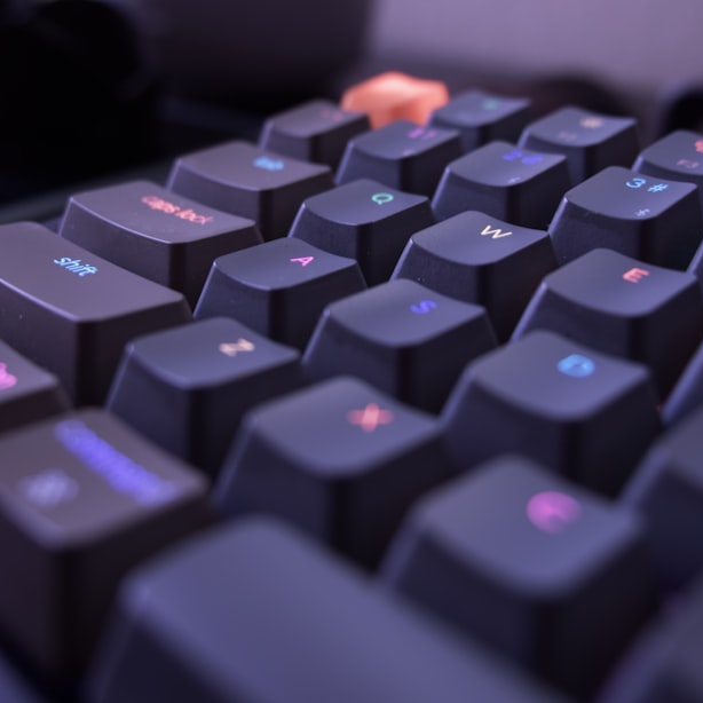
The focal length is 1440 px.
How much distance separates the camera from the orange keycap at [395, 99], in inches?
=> approximately 9.3 inches
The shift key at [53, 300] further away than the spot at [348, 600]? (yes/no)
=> yes
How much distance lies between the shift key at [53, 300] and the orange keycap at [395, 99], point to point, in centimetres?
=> approximately 8.9 centimetres
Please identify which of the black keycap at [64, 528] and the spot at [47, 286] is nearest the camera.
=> the black keycap at [64, 528]
